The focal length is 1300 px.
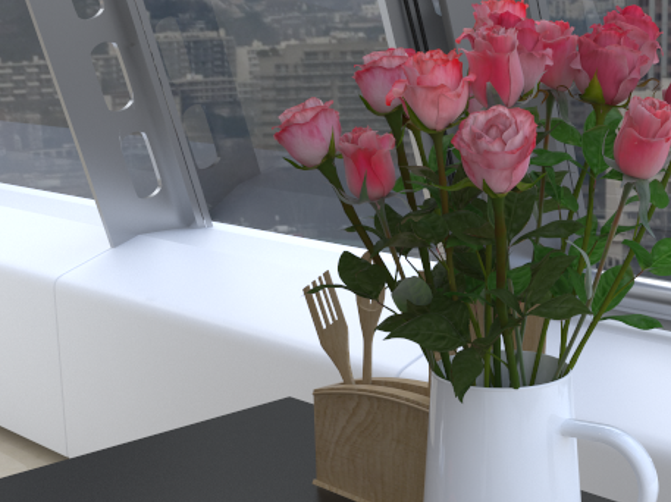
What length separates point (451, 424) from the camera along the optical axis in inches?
42.2

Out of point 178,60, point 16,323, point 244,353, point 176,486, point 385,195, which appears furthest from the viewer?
point 16,323

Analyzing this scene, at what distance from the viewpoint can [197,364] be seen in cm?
351

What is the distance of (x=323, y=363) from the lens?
309 cm

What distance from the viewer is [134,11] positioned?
13.3 feet

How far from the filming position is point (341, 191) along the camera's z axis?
42.2 inches

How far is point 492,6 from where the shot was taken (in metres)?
1.06

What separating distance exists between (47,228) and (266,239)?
2.99 feet

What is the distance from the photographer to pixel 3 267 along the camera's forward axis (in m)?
4.31

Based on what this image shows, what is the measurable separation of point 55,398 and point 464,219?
3.37 m

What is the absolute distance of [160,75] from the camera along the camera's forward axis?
4.12 metres

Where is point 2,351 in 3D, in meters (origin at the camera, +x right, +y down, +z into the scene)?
(-1.11, 0.34, 4.40)

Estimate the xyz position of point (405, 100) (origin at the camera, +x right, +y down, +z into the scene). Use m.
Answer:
(0.05, -0.11, 0.96)

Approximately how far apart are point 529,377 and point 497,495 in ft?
0.46

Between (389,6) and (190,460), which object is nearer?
(190,460)

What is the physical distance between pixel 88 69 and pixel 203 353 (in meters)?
1.07

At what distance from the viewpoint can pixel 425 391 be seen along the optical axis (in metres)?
1.53

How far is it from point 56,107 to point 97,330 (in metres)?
1.16

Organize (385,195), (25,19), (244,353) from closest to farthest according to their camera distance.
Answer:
1. (385,195)
2. (244,353)
3. (25,19)

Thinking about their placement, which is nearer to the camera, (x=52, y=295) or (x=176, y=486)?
(x=176, y=486)

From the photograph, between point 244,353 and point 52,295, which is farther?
point 52,295

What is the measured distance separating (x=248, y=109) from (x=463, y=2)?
3.91ft

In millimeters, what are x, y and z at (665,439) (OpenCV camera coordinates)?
(613, 350, 2386)
